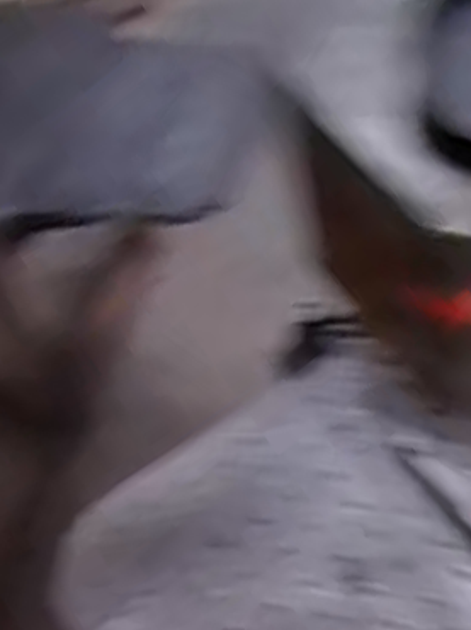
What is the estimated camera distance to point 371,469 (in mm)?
594

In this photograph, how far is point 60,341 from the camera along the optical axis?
1.57m

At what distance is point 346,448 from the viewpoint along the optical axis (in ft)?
1.98

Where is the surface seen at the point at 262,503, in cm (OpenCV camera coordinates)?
(1.6, 11.1, 59.6)

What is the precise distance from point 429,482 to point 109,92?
0.85m

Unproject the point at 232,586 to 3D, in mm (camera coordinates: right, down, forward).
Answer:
(-2, 154, 568)

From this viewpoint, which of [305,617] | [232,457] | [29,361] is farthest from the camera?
[29,361]

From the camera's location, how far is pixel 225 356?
5.264ft

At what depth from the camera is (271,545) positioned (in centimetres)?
57.9

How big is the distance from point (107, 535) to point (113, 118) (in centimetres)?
81.7

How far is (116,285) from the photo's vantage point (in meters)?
1.58

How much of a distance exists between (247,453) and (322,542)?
0.07 m

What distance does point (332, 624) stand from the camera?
1.795ft

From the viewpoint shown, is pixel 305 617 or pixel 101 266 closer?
pixel 305 617

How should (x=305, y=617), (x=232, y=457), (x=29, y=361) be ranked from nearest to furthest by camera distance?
(x=305, y=617), (x=232, y=457), (x=29, y=361)

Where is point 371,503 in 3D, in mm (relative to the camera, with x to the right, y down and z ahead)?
(79, 109, 582)

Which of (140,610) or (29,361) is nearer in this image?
(140,610)

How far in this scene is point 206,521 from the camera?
0.59m

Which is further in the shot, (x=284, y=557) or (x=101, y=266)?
(x=101, y=266)

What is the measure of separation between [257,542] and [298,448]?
2.47 inches

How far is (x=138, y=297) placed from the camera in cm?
159.2

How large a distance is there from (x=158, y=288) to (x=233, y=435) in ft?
3.23

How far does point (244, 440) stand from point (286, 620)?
0.380 ft
